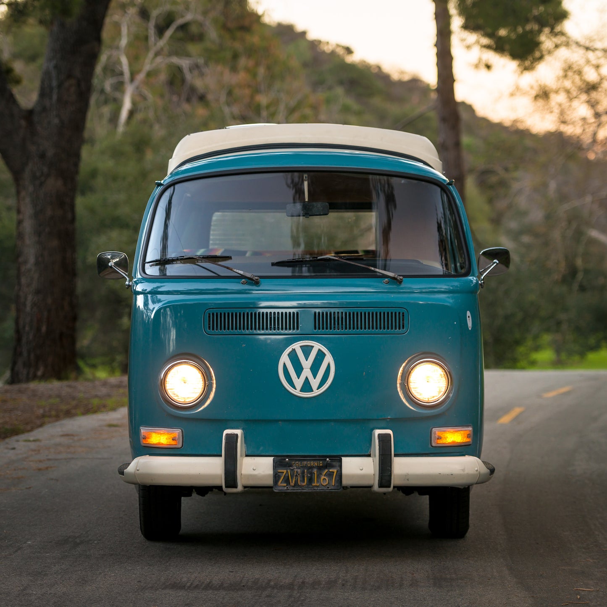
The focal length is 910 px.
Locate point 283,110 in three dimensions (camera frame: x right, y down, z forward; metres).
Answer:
(-0.91, -8.93, 42.00)

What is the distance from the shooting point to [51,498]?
686 centimetres

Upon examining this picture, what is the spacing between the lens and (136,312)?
16.7 ft

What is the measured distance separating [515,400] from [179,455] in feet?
35.5

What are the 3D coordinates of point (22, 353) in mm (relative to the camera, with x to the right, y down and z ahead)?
(-4890, 862, 15773)

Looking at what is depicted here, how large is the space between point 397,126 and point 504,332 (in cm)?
2194

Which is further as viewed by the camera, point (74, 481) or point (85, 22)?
point (85, 22)

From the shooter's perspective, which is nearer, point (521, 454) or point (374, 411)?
point (374, 411)

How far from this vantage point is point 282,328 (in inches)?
193

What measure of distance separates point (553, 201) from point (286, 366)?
29713mm

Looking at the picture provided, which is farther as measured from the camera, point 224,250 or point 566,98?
point 566,98

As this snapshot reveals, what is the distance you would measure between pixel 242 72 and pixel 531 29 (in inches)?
771

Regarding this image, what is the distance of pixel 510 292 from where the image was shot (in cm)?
4397

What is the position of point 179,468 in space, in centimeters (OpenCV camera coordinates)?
(-66, 88, 484)

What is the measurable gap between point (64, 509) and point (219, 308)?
8.16 ft

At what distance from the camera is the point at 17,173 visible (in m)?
15.9

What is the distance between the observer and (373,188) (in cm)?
551

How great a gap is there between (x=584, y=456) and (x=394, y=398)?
5.01 metres

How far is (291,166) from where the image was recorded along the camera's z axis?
17.9 feet

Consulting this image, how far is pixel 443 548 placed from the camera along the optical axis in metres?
5.46

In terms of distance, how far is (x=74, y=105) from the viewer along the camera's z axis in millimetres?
16188

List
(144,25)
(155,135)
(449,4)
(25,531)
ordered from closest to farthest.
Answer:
1. (25,531)
2. (449,4)
3. (155,135)
4. (144,25)

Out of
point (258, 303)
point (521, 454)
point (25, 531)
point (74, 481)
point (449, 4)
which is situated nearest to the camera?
point (258, 303)
